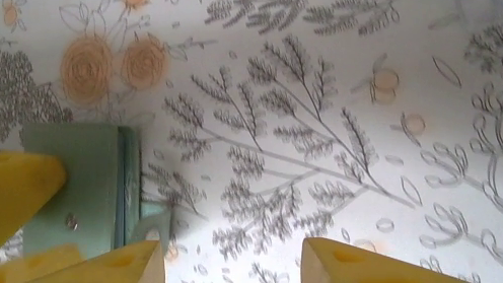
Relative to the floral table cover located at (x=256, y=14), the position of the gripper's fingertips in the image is lower.
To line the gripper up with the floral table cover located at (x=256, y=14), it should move 1.3 cm right and 3.3 cm up.
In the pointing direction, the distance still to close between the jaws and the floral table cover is 11.3 cm.
